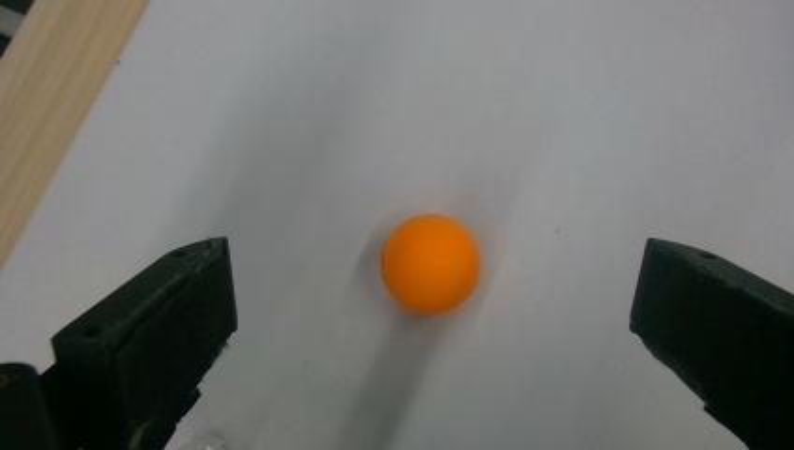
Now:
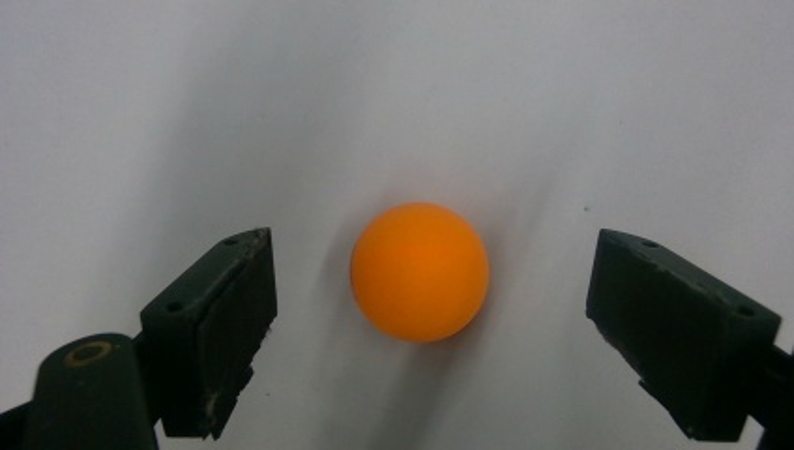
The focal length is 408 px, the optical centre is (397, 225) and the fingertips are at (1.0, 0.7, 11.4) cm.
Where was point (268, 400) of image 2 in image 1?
[305, 366]
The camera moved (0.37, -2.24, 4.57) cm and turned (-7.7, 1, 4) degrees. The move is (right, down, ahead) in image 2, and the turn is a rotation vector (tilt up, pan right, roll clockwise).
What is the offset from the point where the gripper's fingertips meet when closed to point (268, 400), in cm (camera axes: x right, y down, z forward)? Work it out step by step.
Match in image 1: (305, 366)
Lens distortion: small
With the camera's turn undone = (305, 366) rotated by (7.7, -1, -4) degrees = (309, 313)
Disparity in y = 313 - 400 = -87 px
Pixels from centre = 313 - 225 = 88 px
Depth = (focal length * move down - pixels from centre * move ahead) / disparity = (408 * (-2.24) - 88 * 4.57) / (-87) = (-913.92 - 402.16) / (-87) = -1316.08 / (-87) = 15.1 cm
Right of the camera = (x - centre x) * depth / focal length = (268 - 397) * 15.1 / 408 = -4.8 cm
Down from the camera = (y - centre y) * depth / focal length = (400 - 225) * 15.1 / 408 = 6.5 cm
Offset = (right, down, depth) - fingertips = (-4.8, 6.5, 15.1) - (1.0, 0.7, 11.4) = (-5.8, 5.8, 3.7) cm
Would closing now pinch that exact spot? no
